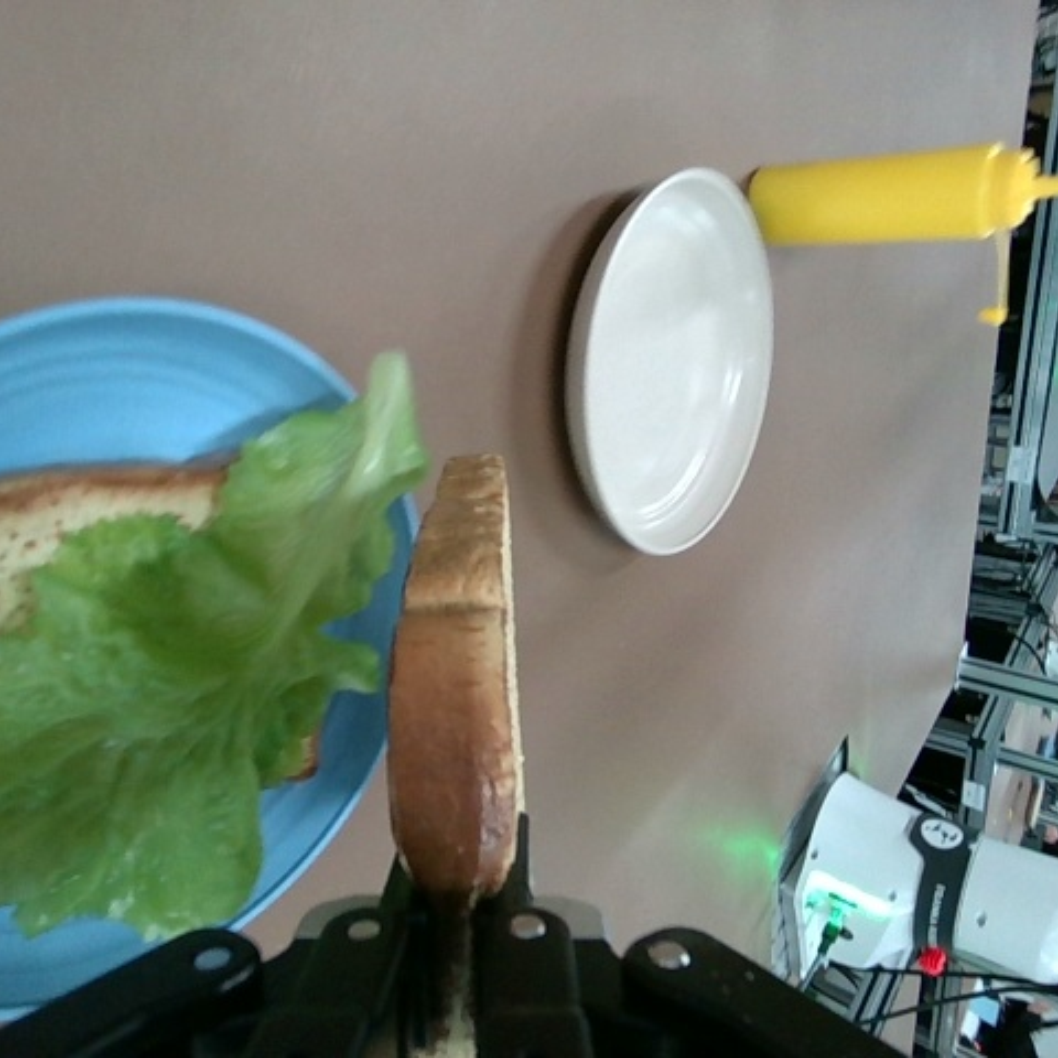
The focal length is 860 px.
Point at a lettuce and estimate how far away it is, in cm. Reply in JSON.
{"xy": [98, 750], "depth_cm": 21.3}
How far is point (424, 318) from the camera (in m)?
0.344
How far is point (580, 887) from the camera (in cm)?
52.9
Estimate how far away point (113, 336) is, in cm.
23.4
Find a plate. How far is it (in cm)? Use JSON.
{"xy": [671, 329], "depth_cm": 48.5}
